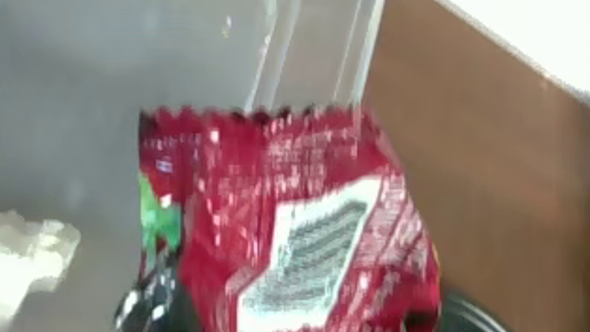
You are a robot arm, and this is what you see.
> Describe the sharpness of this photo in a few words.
Blurry, with little fine detail
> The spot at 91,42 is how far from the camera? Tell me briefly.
Depth: 0.343 meters.
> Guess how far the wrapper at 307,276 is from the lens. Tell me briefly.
About 0.106 meters from the camera.
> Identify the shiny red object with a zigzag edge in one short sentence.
It is a sealed plastic packet with a pale printed label panel.
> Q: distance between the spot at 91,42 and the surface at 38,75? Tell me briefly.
About 0.038 meters, straight-line.
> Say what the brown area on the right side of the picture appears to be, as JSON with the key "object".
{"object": "brown wood-look surface"}
